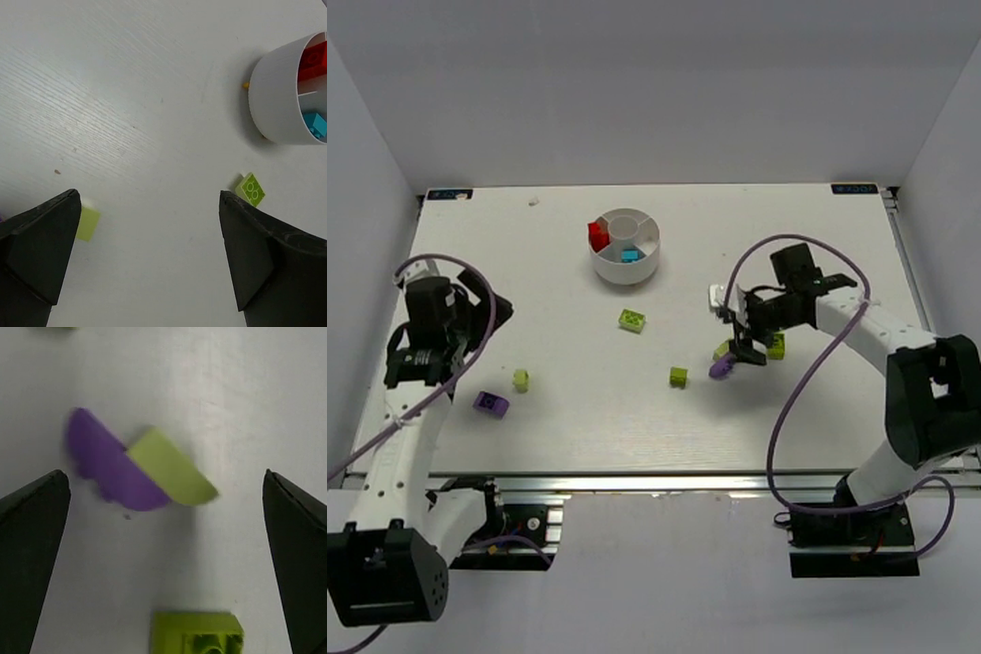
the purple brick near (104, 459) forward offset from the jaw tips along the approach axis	2.8 cm
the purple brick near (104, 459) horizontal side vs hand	Left
